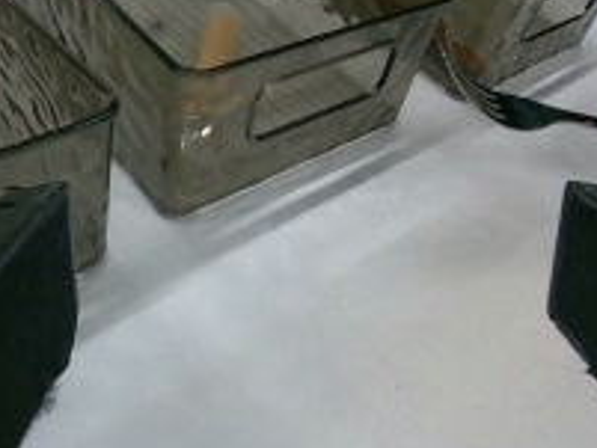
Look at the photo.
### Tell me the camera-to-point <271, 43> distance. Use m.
About 0.372 m.

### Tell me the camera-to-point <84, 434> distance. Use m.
About 0.205 m.

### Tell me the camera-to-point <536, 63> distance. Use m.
About 0.417 m.

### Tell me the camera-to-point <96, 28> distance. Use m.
About 0.249 m.

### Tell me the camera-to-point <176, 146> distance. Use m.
About 0.240 m.

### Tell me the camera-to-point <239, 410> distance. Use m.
About 0.222 m.

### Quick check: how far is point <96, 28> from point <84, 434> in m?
Best guess: 0.152 m.

